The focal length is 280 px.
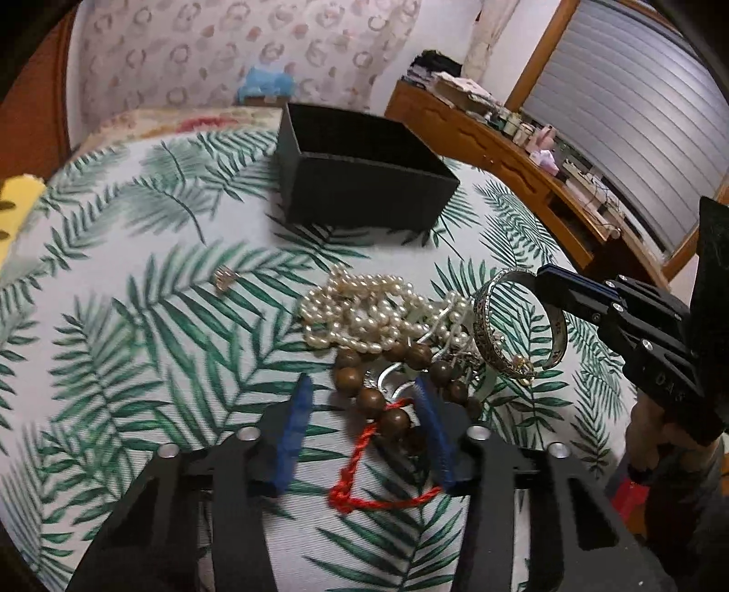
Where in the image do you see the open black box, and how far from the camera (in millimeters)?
(364,182), 174 millimeters

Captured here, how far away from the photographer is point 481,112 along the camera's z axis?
1330 millimetres

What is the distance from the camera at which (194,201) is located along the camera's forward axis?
0.174 meters

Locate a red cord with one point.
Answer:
(346, 480)

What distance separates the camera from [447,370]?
5.22 inches

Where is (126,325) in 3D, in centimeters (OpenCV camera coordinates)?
(-12.7, 0.9, 11.0)

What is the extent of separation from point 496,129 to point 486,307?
6.137 feet

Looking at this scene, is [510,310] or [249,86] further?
[249,86]

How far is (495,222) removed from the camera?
0.310m

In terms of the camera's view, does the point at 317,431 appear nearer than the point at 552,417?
Yes

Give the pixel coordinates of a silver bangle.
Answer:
(515, 323)

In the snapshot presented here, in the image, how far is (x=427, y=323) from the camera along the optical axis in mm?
164

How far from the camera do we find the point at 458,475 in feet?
0.210

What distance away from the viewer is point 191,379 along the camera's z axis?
0.366 feet

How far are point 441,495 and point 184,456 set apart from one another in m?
0.119

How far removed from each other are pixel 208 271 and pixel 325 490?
0.134m

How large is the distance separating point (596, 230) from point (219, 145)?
132.4cm

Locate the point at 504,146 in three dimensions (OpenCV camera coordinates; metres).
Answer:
(0.735, -0.857, 1.159)

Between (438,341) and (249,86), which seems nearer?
(438,341)

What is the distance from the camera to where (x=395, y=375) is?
14.7 centimetres
